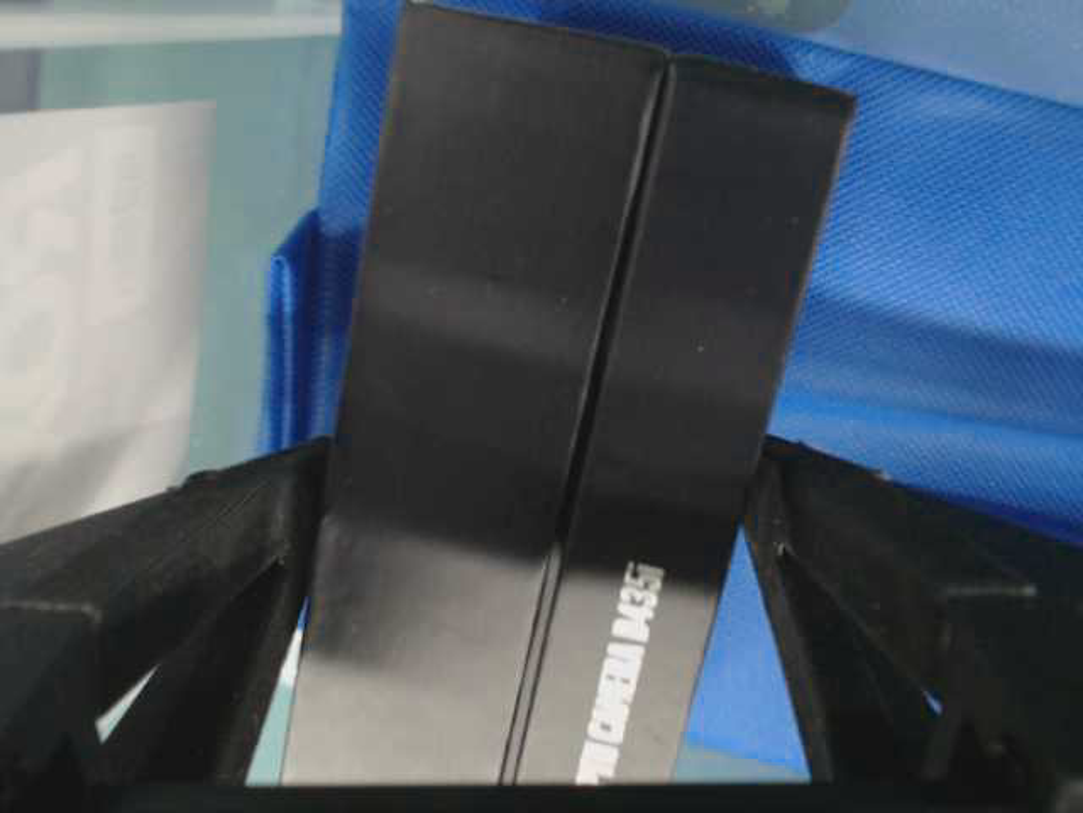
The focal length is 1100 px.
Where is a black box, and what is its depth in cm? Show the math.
Location: (559, 339)
Opposite edges: (344, 393), (756, 465)
Span in the image = sqrt((756 - 344)**2 + (465 - 393)**2) = 418 px
Actual span ~ 5.1 cm
Distance from the camera = focal length * actual span / span in the image = 1100 * 5.1 / 418 = 13.4 cm
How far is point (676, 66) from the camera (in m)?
0.121
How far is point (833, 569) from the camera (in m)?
0.121
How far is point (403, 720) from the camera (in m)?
0.147
